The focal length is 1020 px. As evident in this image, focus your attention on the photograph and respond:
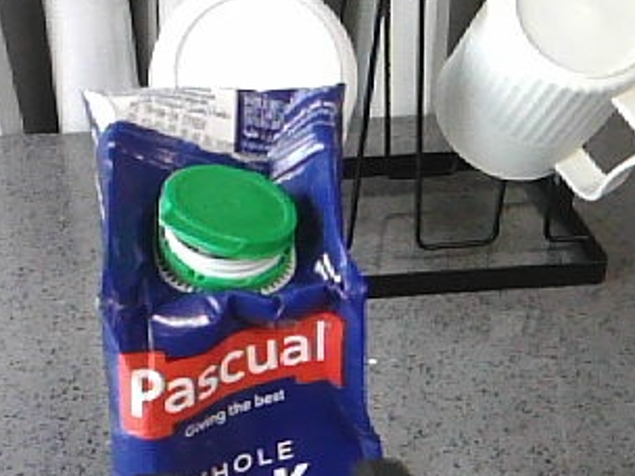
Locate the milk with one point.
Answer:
(239, 401)

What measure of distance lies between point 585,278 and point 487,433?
0.131m

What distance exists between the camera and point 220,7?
1.364 feet

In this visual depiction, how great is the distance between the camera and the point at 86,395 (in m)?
0.450

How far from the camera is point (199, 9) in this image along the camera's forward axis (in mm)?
415

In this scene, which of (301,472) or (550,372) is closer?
(301,472)

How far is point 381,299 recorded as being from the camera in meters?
0.513

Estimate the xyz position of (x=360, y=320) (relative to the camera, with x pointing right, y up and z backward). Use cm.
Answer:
(0.9, -1.8, -22.2)

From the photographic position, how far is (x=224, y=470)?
22.8 centimetres

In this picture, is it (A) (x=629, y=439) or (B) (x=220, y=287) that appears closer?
(B) (x=220, y=287)

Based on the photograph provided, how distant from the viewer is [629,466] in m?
0.419

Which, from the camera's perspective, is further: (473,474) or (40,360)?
(40,360)

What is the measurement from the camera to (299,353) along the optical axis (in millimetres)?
226

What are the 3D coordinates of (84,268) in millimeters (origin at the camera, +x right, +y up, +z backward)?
(-122, -16, -534)

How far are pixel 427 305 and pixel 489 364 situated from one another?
0.052 m

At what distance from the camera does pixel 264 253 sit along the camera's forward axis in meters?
0.215

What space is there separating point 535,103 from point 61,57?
0.324m

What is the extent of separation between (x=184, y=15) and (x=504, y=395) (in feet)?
0.701
